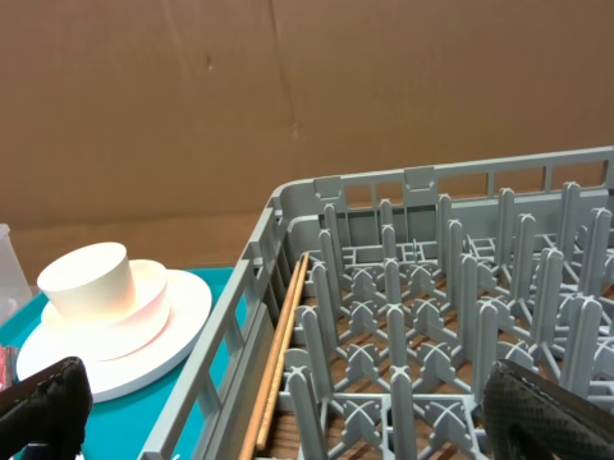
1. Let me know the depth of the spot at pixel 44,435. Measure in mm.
77
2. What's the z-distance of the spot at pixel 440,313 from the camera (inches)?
14.3
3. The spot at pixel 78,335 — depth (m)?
0.355
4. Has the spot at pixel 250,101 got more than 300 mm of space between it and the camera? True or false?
true
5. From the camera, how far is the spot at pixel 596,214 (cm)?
33.8
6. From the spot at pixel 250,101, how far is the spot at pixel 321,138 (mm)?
117
